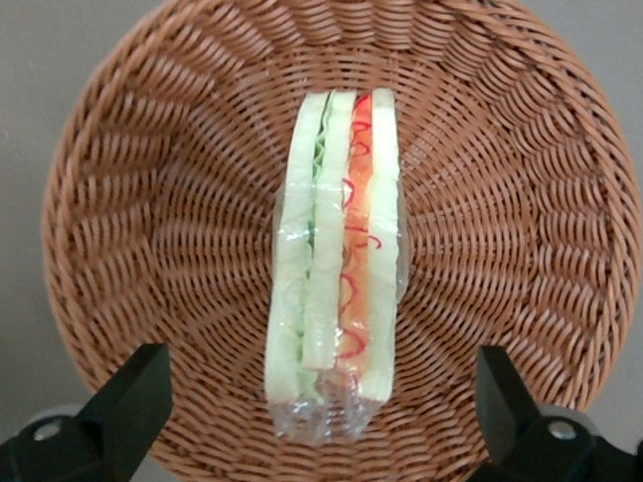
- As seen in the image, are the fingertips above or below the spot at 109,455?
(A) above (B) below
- A
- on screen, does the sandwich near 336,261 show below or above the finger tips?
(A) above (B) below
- A
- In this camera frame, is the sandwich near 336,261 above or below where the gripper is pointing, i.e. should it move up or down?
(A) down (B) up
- B
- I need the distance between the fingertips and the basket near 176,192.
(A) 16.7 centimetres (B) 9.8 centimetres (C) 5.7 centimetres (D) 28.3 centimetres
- A
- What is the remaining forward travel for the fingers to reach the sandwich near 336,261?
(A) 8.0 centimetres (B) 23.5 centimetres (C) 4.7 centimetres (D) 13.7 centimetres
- C
